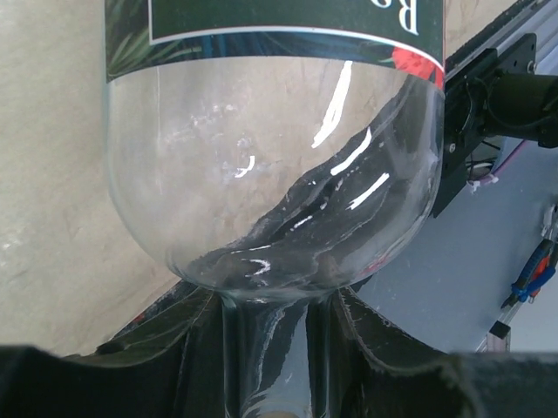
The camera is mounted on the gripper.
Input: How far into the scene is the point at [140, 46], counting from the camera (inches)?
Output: 2.8 in
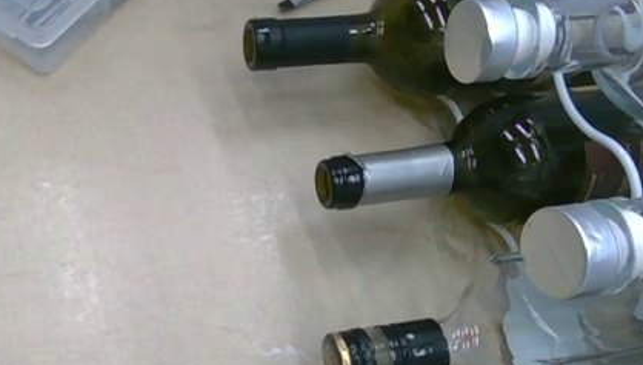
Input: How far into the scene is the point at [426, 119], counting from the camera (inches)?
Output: 18.1 in
